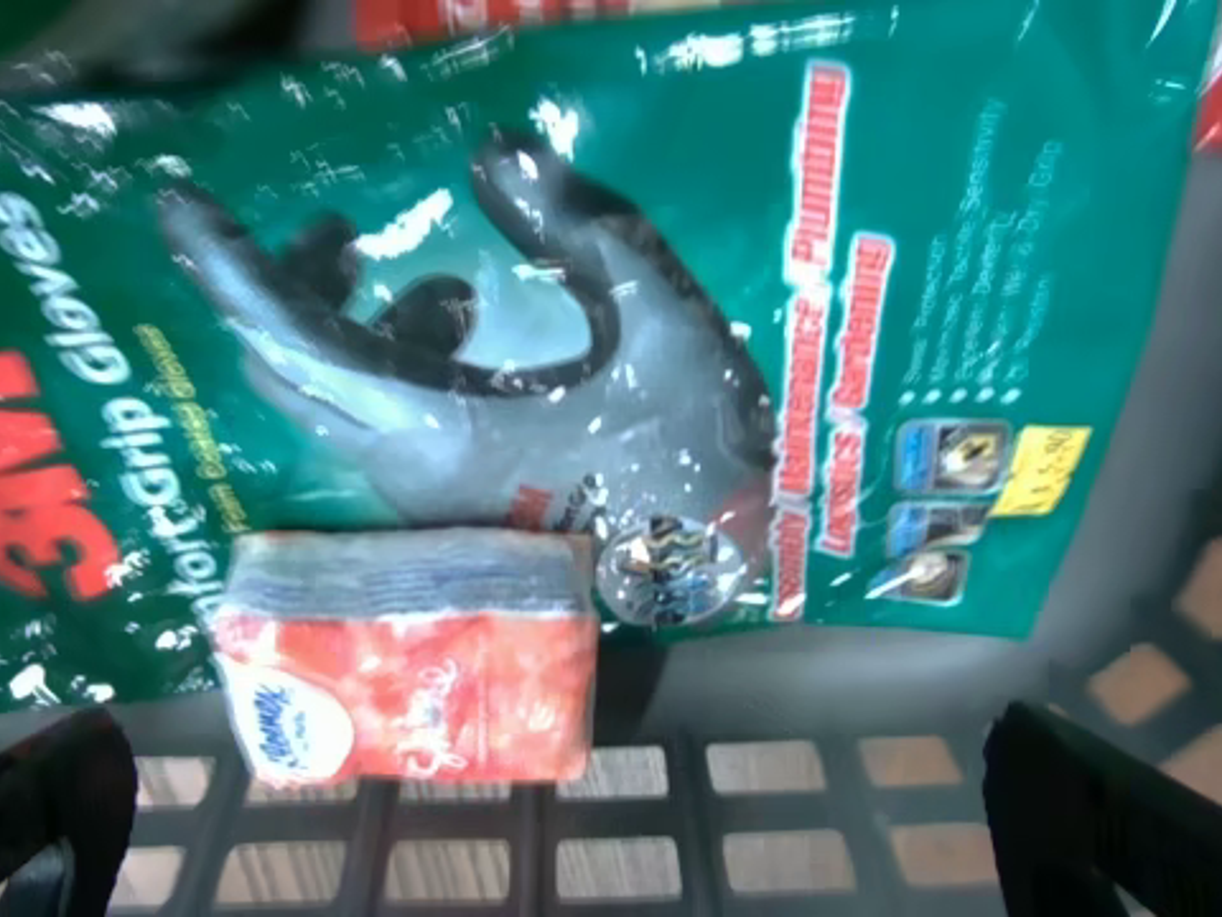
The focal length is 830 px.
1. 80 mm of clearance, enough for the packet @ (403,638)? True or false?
true
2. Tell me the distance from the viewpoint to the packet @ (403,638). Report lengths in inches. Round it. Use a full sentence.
The packet @ (403,638) sits 6 in from the camera.
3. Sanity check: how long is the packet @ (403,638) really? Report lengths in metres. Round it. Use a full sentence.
Tip to tip, the packet @ (403,638) measures about 0.07 m.
